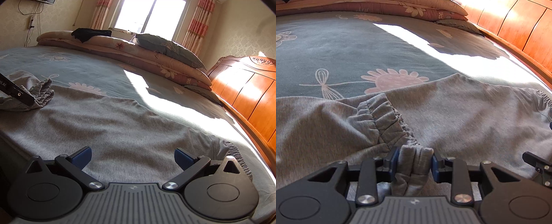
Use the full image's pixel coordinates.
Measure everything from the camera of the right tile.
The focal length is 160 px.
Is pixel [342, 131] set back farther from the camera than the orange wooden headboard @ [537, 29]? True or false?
False

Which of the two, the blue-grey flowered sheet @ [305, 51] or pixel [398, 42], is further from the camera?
Pixel [398, 42]

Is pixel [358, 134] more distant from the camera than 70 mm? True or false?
True

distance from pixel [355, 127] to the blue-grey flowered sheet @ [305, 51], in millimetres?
307 mm

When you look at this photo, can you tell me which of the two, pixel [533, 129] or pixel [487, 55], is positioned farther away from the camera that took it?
Pixel [487, 55]

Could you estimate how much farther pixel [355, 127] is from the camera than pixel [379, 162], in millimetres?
70 mm

